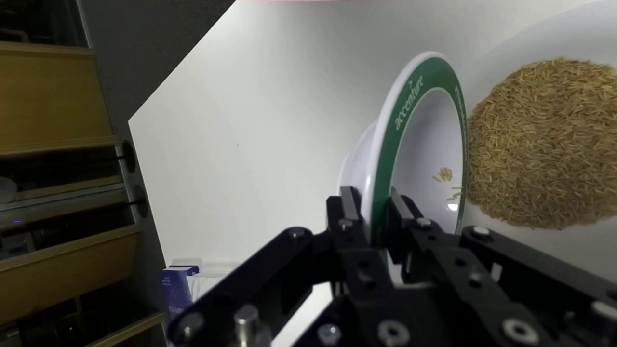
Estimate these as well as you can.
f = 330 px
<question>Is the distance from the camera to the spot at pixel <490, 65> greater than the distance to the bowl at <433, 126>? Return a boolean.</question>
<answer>true</answer>
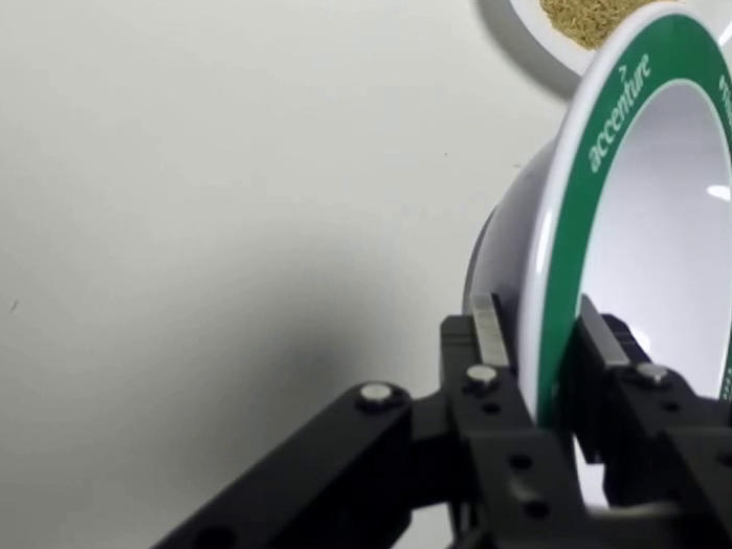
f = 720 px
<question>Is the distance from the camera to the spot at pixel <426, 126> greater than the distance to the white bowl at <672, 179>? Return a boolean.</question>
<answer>true</answer>
